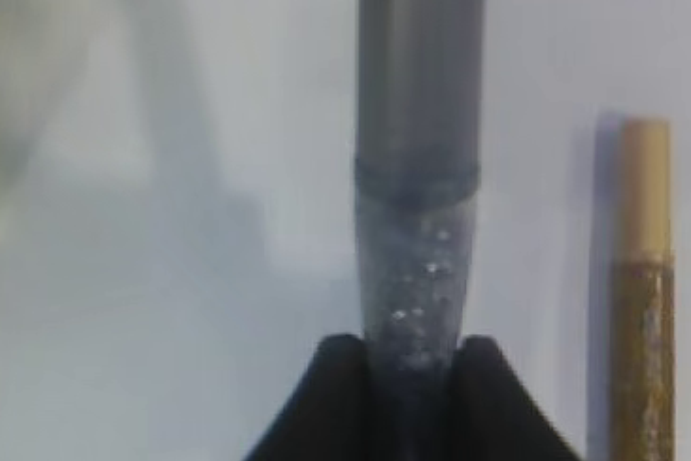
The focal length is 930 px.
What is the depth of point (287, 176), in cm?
20.9
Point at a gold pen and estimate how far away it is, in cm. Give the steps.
Position in the image: (640, 282)
Edge pixels: (613, 329), (673, 329)
Size in the image = 673 − 613 = 60 px
Real size ≈ 1.3 cm
Depth = focal length × real size ÷ size in the image = 930 × 1.3 ÷ 60 = 20.1 cm
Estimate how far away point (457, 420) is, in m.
0.101
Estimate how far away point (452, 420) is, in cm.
10.4
